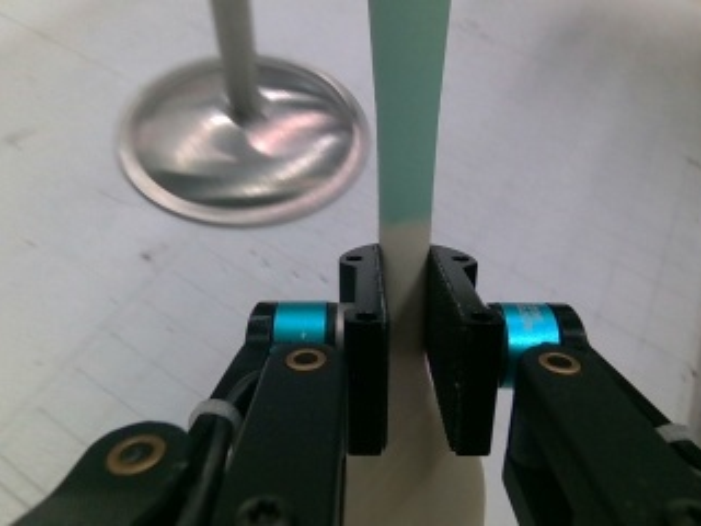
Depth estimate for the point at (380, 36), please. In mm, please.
Close to 76 mm.
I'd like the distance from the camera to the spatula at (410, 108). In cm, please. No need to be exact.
Estimated at 8 cm.
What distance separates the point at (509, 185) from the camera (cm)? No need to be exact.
Maybe 29 cm.
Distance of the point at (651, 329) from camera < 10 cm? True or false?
False
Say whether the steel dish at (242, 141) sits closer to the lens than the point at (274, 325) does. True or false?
False
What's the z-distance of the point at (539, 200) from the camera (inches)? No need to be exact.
Depth: 11 in.
